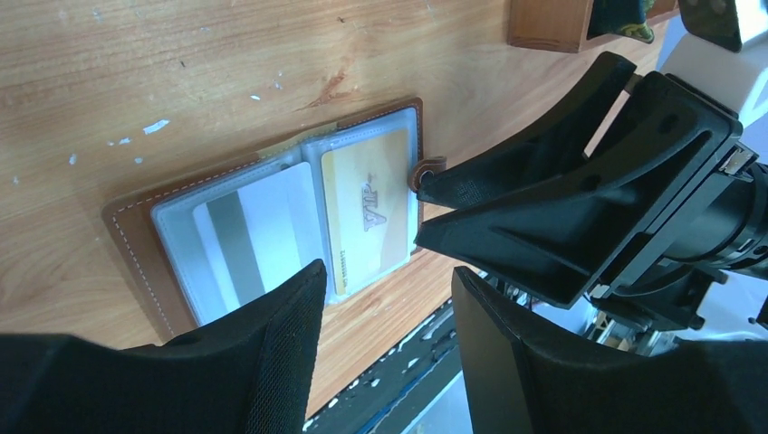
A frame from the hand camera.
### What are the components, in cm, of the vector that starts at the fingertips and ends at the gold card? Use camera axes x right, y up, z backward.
[-1.2, 4.6, -4.5]

